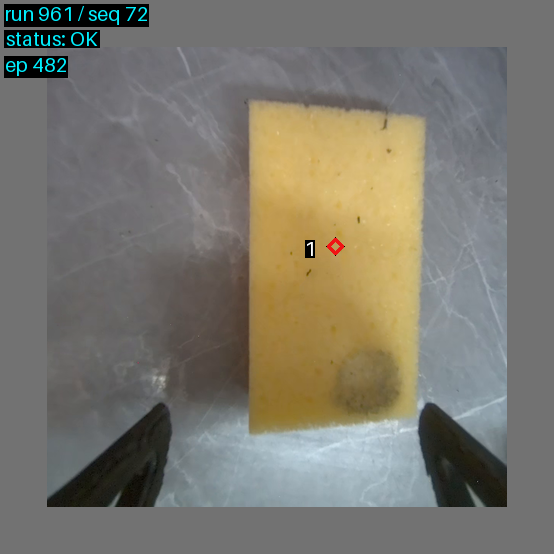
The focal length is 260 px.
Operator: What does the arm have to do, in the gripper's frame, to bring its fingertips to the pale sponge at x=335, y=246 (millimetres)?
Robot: 16 mm to the right; 52 mm up; 30 mm forward
